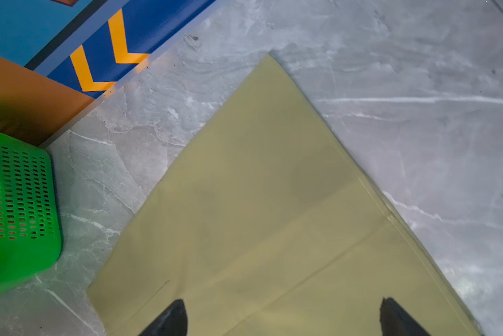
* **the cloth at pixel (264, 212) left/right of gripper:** Left.
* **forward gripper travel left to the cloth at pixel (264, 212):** 169 mm.
